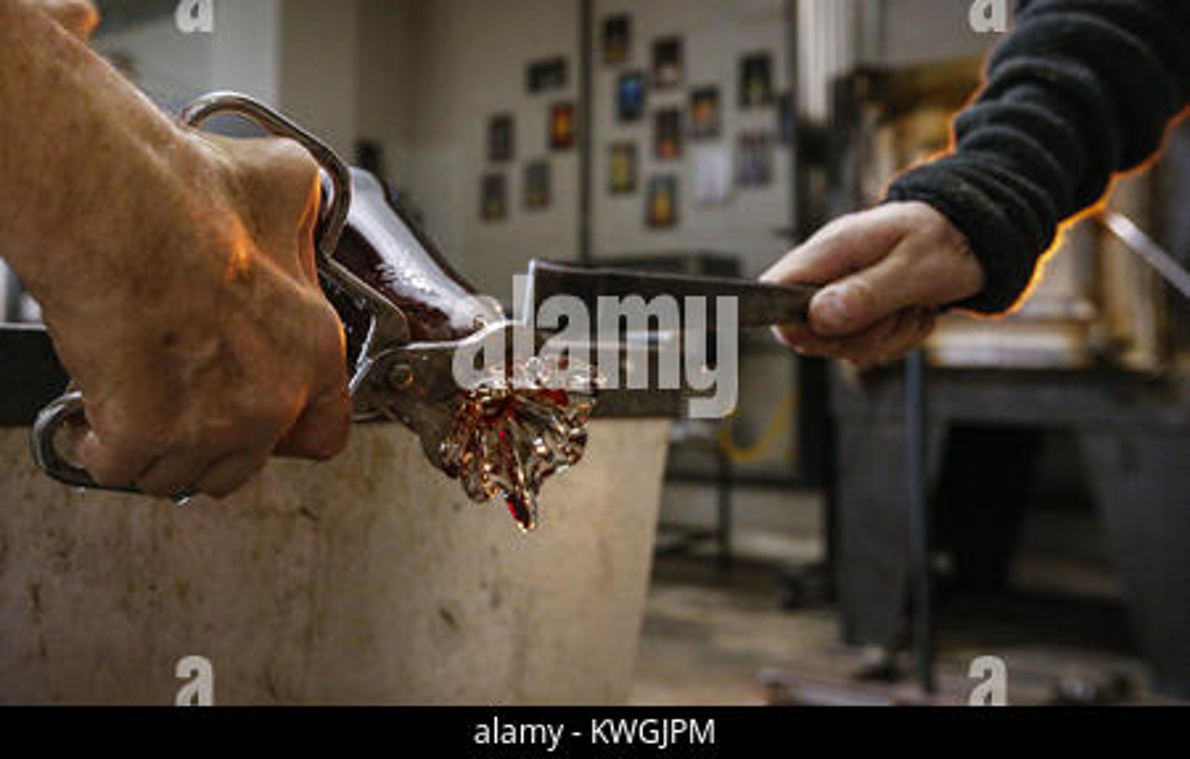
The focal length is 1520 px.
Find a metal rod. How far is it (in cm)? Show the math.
Location: (918, 519)
Edge pixels: (913, 353), (924, 691)
Size in pixels = sqrt((924 - 913)^2 + (691 - 353)^2) = 338 px
Real size ≈ 45.0 cm
Distance = focal length * real size / size in pixels = 1520 * 45.0 / 338 = 202.4 cm
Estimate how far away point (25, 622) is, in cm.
80.3
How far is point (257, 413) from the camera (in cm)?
60.7
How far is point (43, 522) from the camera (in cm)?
80.5
